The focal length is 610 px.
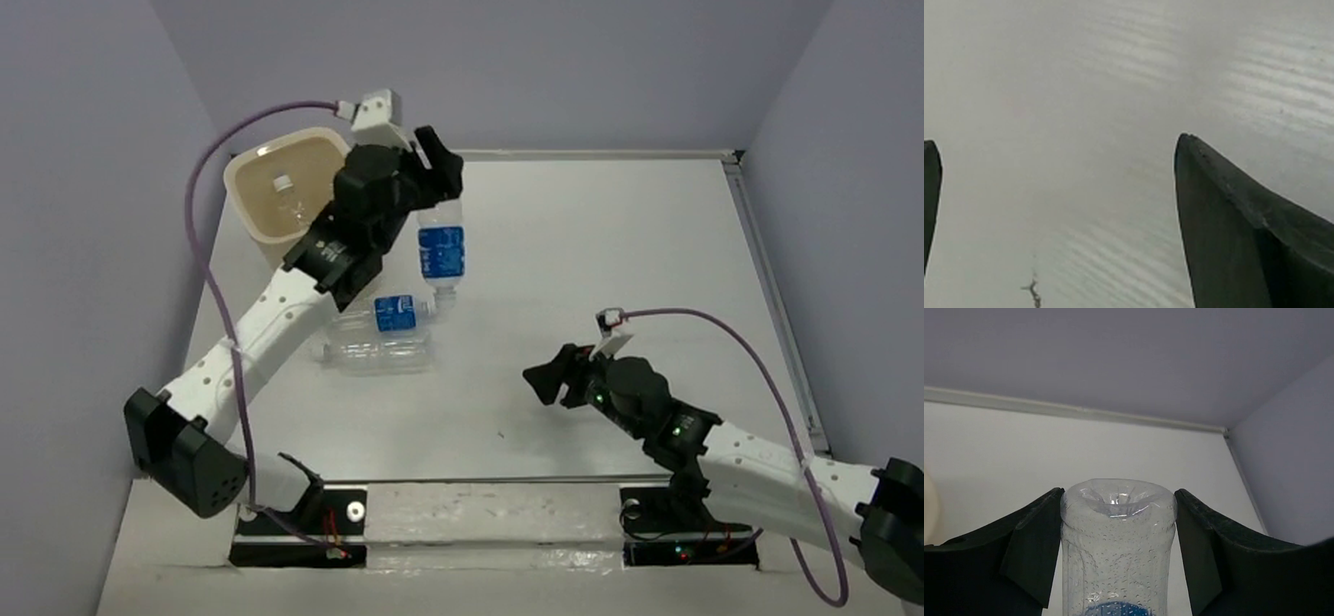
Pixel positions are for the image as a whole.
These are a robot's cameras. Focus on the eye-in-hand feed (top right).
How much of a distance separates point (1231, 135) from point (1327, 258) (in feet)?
0.508

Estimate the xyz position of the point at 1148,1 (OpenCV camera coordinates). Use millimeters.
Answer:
(8, -66, 257)

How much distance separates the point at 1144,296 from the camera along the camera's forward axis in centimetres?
24.5

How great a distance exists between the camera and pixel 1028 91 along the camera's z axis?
0.283 meters

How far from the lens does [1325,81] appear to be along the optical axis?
22.0 cm

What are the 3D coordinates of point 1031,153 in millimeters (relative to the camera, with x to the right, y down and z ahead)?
(-45, -1, 279)

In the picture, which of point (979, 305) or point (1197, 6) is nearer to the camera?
point (1197, 6)

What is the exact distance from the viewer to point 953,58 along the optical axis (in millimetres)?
311

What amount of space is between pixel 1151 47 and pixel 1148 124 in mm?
32

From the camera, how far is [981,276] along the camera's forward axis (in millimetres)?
284

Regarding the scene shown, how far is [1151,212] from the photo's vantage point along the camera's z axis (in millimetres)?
246

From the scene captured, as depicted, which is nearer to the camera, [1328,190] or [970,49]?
[1328,190]

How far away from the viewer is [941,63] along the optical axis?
31.6 cm

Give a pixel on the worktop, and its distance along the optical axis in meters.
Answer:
(1321, 11), 0.222 meters

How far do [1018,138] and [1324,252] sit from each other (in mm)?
215

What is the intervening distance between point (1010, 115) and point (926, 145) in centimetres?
15.2

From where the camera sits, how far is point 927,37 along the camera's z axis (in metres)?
0.324
